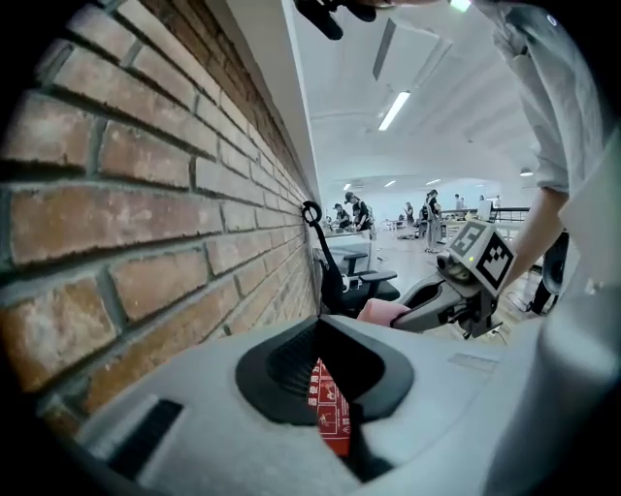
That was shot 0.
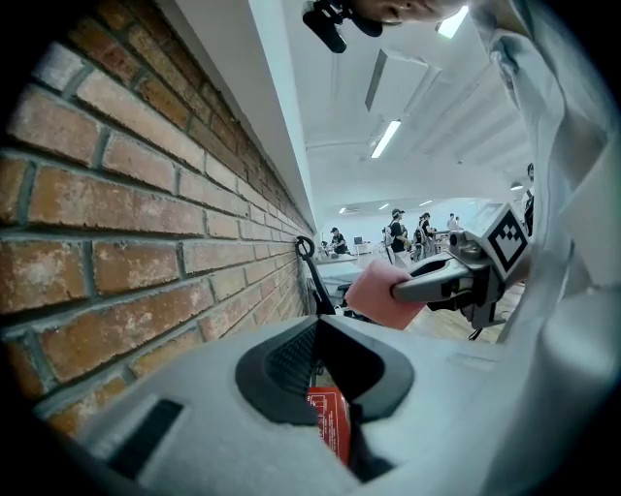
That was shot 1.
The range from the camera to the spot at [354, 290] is 20.8 centimeters.
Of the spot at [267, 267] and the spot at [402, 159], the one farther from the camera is the spot at [402, 159].
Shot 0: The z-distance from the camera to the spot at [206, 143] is 16.9 centimeters.
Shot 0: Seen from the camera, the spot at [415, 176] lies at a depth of 356.3 centimeters.
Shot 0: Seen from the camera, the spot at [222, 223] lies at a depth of 21.0 centimeters.
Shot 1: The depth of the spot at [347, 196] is 375.0 centimeters.
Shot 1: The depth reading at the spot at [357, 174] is 352.2 centimeters.
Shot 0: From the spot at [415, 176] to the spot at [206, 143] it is 500.0 centimeters.
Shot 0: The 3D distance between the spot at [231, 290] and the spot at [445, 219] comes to 435.7 centimeters.
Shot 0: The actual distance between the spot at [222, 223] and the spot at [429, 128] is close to 469.7 centimeters.
